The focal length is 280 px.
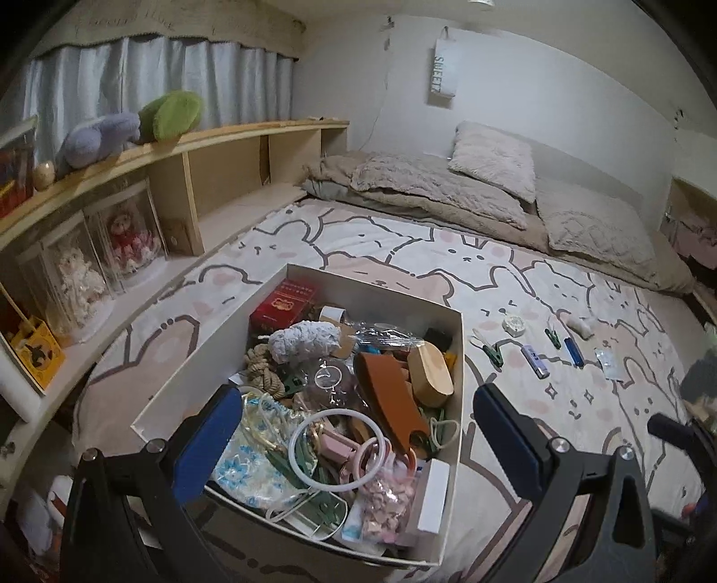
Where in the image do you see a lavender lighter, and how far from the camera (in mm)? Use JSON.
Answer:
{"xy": [535, 361], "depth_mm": 418}

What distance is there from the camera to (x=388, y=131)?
45.81 inches

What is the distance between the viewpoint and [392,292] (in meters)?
0.37

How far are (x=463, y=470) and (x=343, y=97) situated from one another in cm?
152.4

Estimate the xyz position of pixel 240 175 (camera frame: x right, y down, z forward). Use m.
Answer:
(-0.459, -0.531, 0.940)

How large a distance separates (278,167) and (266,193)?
0.671ft

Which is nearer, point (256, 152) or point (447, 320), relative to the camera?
point (447, 320)

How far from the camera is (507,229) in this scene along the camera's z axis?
860 mm

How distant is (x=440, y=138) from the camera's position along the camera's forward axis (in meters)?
1.11

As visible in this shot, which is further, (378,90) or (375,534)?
(378,90)

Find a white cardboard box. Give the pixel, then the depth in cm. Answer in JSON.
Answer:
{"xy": [457, 403], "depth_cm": 24.6}

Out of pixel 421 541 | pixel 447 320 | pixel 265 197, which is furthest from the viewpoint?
pixel 265 197

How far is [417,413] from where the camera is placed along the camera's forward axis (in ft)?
0.84

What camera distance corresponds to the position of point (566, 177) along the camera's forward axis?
0.97m

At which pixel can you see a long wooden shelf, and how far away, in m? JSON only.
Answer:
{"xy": [188, 189], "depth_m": 0.462}

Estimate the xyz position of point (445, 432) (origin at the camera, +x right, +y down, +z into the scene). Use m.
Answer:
(0.086, 0.119, 0.236)

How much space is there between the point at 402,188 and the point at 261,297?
29.16 inches

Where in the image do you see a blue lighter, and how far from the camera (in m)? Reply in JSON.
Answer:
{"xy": [574, 352], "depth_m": 0.442}

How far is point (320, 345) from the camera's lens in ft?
0.98

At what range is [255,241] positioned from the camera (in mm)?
665

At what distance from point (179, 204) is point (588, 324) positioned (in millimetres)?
971
